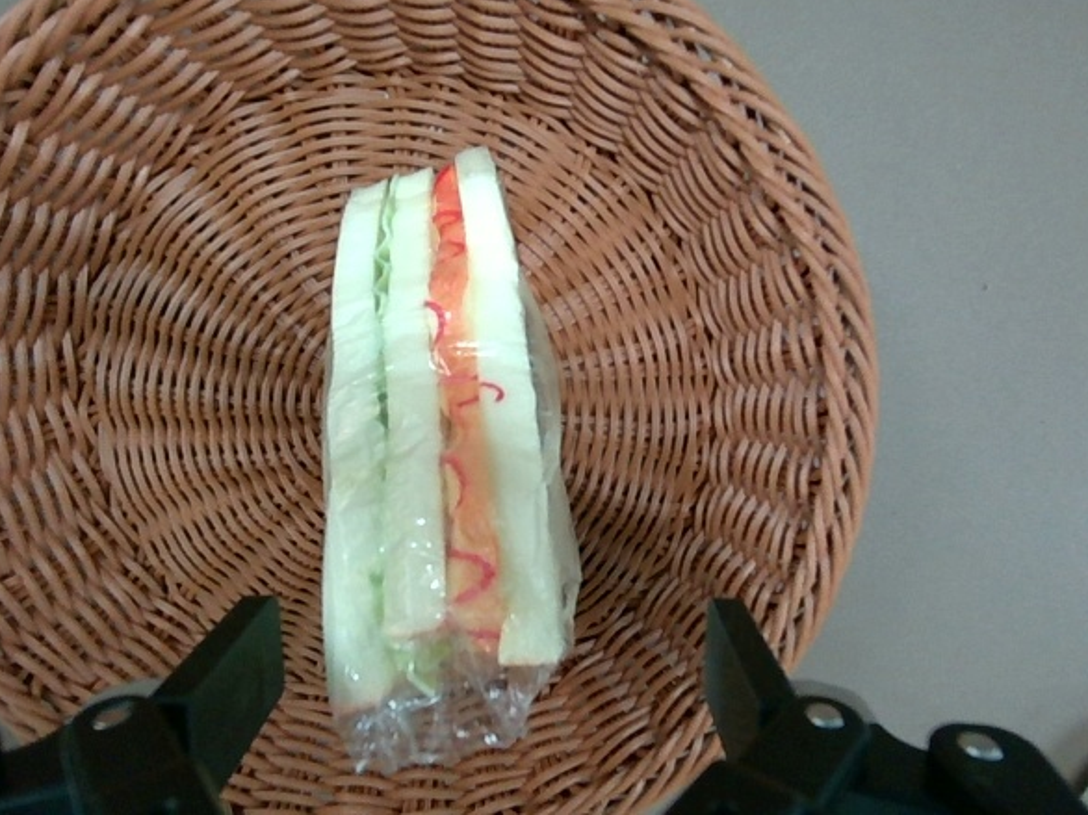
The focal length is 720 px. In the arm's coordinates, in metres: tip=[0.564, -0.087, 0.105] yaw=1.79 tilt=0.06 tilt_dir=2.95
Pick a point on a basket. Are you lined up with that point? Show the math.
Basket: pixel (734, 205)
Spot straight below the gripper: (499, 609)
Offset right in the picture: about 0.070 m
Offset up in the picture: about 0.097 m
Picture right, in the arm's axes = (cos(yaw), sin(yaw)) = (cos(1.79), sin(1.79)) = (-0.217, 0.976)
Picture up, in the arm's axes = (-sin(yaw), cos(yaw)) = (-0.976, -0.217)
Move = offset right * picture right + offset up * picture up = 0.070 * (-0.217, 0.976) + 0.097 * (-0.976, -0.217) = (-0.110, 0.047) m
Goal = tip + move = (0.564, -0.087) + (-0.110, 0.047) = (0.454, -0.040) m
Distance to move = sqrt((-0.110)^2 + 0.047^2) = 0.120 m
Lined up (within 0.02 m)? 0.120 >= 0.02, so no
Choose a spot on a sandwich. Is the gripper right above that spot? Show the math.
Sandwich: pixel (439, 463)
Spot straight below the gripper: (499, 609)
Offset right in the picture: about -0.011 m
Offset up in the picture: about 0.036 m
Picture right, in the arm's axes = (cos(yaw), sin(yaw)) = (cos(1.79), sin(1.79)) = (-0.217, 0.976)
Picture up, in the arm's axes = (-sin(yaw), cos(yaw)) = (-0.976, -0.217)
Move = offset right * picture right + offset up * picture up = -0.011 * (-0.217, 0.976) + 0.036 * (-0.976, -0.217) = (-0.033, -0.019) m
Goal = tip + move = (0.564, -0.087) + (-0.033, -0.019) = (0.531, -0.106) m
Distance to move = sqrt((-0.033)^2 + (-0.019)^2) = 0.038 m
Lined up (within 0.02 m)? 0.038 >= 0.02, so no
